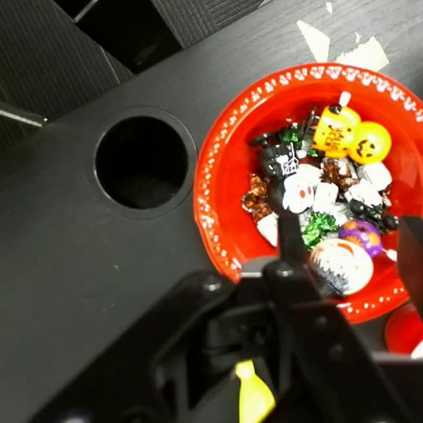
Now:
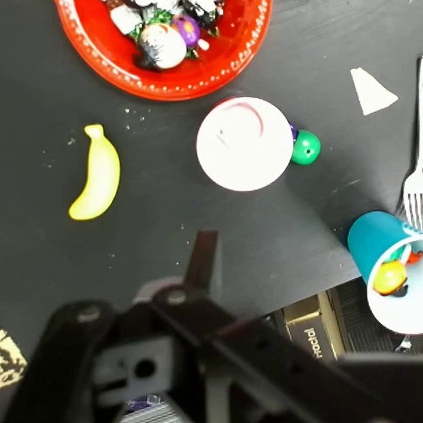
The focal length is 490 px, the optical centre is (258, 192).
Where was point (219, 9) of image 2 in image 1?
[386, 199]
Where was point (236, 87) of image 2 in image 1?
hidden
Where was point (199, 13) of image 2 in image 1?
[361, 209]
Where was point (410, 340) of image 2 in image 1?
out of view
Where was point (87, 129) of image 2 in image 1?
[234, 367]
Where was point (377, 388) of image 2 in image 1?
on the gripper
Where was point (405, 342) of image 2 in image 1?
out of view
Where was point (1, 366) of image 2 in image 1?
out of view
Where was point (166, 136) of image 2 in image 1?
hidden
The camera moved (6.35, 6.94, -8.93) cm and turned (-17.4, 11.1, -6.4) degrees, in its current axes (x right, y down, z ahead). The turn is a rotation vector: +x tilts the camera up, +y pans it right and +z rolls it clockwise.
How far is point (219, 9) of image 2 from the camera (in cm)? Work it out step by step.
Match in image 1: (386, 199)
Lens distortion: small
Without the rotation = (386, 199) rotated by (17.4, -11.1, 6.4) degrees = (298, 57)
Shift in x = 298 - 219 = 79 px
Pixels from centre = 298 - 258 = 40 px
Depth = (focal length · move right - pixels from centre · move ahead) / shift = (490 · 6.35 - 40 · (-8.93)) / 79 = (3111.5 - (-357.2)) / 79 = 3468.7 / 79 = 43.9 cm
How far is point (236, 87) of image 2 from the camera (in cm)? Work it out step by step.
Match in image 1: hidden, so can't triangulate
Depth by eye ≈ 48.3 cm
